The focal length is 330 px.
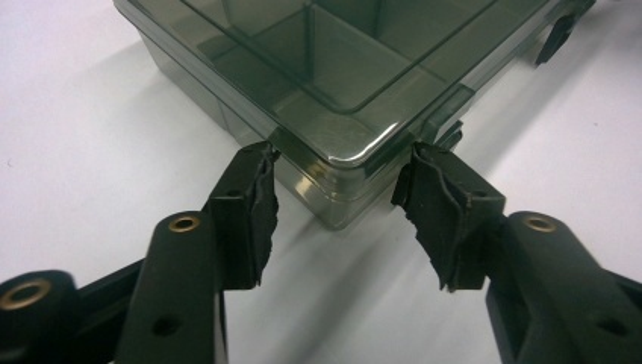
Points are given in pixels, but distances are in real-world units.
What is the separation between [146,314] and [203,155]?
97 millimetres

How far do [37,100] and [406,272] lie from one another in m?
0.18

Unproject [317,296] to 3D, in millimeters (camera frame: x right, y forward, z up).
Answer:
(-1, 111, -39)

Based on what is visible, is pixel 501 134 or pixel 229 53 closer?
pixel 229 53

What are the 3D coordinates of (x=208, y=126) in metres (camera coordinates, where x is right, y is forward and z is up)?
(-0.050, 0.146, 0.024)

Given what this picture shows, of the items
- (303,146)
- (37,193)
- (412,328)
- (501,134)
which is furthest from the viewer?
(501,134)

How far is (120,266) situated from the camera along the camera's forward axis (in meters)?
0.11

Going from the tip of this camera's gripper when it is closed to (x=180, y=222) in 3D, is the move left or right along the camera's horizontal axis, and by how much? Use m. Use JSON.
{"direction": "left", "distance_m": 0.041}

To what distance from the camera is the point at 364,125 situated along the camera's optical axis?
8.5 centimetres

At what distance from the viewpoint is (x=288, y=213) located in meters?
0.12

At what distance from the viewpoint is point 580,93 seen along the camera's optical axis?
0.532 feet

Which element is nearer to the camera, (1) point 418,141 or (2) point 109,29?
(1) point 418,141

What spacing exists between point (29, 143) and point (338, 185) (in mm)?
142

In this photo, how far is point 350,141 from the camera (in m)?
0.08

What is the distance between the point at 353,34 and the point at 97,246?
0.378 feet

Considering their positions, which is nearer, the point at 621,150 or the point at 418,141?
the point at 418,141

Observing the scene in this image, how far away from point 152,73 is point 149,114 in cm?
2.7

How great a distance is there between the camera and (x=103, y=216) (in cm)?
12.4

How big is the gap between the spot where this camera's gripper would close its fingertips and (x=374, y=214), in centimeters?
1.8

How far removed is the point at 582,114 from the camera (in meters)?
0.15

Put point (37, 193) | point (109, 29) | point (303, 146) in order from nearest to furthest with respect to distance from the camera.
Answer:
point (303, 146), point (37, 193), point (109, 29)

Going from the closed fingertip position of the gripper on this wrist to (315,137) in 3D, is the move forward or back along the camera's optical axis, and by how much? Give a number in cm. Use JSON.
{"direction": "back", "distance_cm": 2.9}

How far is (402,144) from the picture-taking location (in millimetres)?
89

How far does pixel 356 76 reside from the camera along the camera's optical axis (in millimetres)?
93

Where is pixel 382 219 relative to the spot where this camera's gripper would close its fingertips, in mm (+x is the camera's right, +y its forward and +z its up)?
(13, 13, -8)

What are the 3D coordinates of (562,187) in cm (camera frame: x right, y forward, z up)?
(10.1, 13.5, -0.3)

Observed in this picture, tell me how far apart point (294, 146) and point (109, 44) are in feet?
0.48
